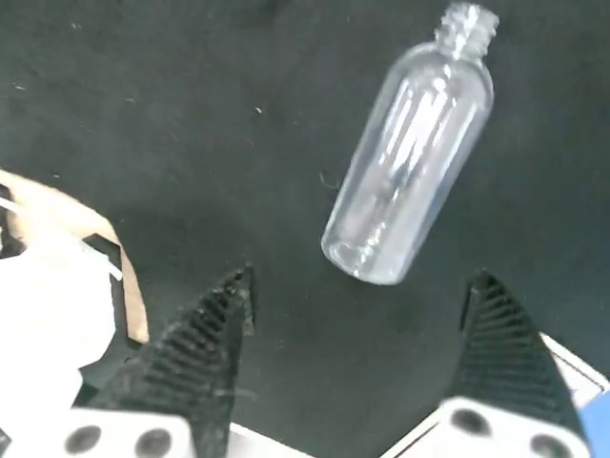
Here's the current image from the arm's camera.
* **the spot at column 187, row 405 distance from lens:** 8.4 cm
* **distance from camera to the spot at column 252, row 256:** 22.1 cm
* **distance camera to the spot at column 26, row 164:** 19.2 cm
